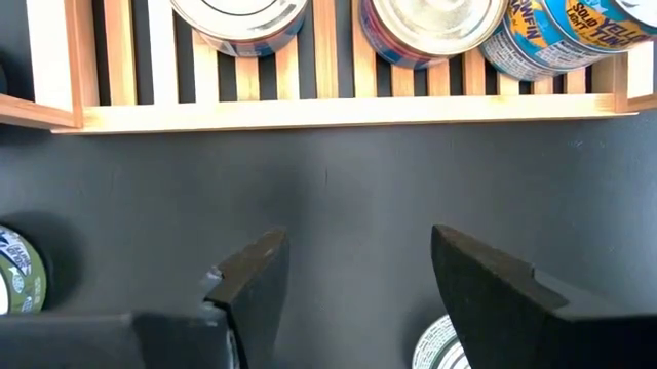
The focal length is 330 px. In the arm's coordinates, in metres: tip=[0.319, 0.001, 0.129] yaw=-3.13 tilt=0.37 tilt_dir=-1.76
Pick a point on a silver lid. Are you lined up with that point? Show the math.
Silver lid: pixel (443, 27)
Going straight down, the gripper lands at: (328, 212)
Gap right in the picture ≈ 0.064 m
Gap up in the picture ≈ 0.113 m
Picture right, in the arm's axes = (cos(yaw), sin(yaw)) = (cos(-3.13), sin(-3.13)) = (-1.000, -0.012)
Picture up, in the arm's axes = (-sin(yaw), cos(yaw)) = (0.012, -1.000)
Move = gap right × picture right + gap up × picture up = 0.064 × (-1.000, -0.012) + 0.113 × (0.012, -1.000) = (-0.063, -0.114) m
Target = tip + move = (0.319, 0.001) + (-0.063, -0.114) = (0.256, -0.113) m
Distance to move = √((-0.063)² + (-0.114)²) = 0.130 m
Lined up (within 0.02 m)? 0.130 ≥ 0.02, so no
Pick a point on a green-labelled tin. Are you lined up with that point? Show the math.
Green-labelled tin: pixel (24, 281)
Going straight down, the gripper lands at: (328, 212)
Gap right in the picture ≈ -0.178 m
Gap up in the picture ≈ -0.036 m
Picture right, in the arm's axes = (cos(yaw), sin(yaw)) = (cos(-3.13), sin(-3.13)) = (-1.000, -0.012)
Picture up, in the arm's axes = (-sin(yaw), cos(yaw)) = (0.012, -1.000)
Move = gap right × picture right + gap up × picture up = -0.178 × (-1.000, -0.012) + (-0.036) × (0.012, -1.000) = (0.178, 0.038) m
Target = tip + move = (0.319, 0.001) + (0.178, 0.038) = (0.497, 0.039) m
Distance to move = √(0.178² + 0.038²) = 0.182 m
Lined up (within 0.02 m)? 0.182 ≥ 0.02, so no
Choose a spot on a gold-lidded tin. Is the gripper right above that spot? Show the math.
Gold-lidded tin: pixel (249, 27)
Going straight down, the gripper lands at: (328, 212)
Gap right in the picture ≈ -0.049 m
Gap up in the picture ≈ 0.110 m
Picture right, in the arm's axes = (cos(yaw), sin(yaw)) = (cos(-3.13), sin(-3.13)) = (-1.000, -0.012)
Picture up, in the arm's axes = (-sin(yaw), cos(yaw)) = (0.012, -1.000)
Move = gap right × picture right + gap up × picture up = -0.049 × (-1.000, -0.012) + 0.110 × (0.012, -1.000) = (0.050, -0.109) m
Target = tip + move = (0.319, 0.001) + (0.050, -0.109) = (0.369, -0.108) m
Distance to move = √(0.050² + (-0.109)²) = 0.120 m
Lined up (within 0.02 m)? 0.120 ≥ 0.02, so no
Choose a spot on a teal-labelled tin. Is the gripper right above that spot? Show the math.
Teal-labelled tin: pixel (608, 25)
Going straight down, the gripper lands at: (328, 212)
Gap right in the picture ≈ 0.134 m
Gap up in the picture ≈ 0.099 m
Picture right, in the arm's axes = (cos(yaw), sin(yaw)) = (cos(-3.13), sin(-3.13)) = (-1.000, -0.012)
Picture up, in the arm's axes = (-sin(yaw), cos(yaw)) = (0.012, -1.000)
Move = gap right × picture right + gap up × picture up = 0.134 × (-1.000, -0.012) + 0.099 × (0.012, -1.000) = (-0.133, -0.101) m
Target = tip + move = (0.319, 0.001) + (-0.133, -0.101) = (0.186, -0.100) m
Distance to move = √((-0.133)² + (-0.101)²) = 0.167 m
Lined up (within 0.02 m)? 0.167 ≥ 0.02, so no
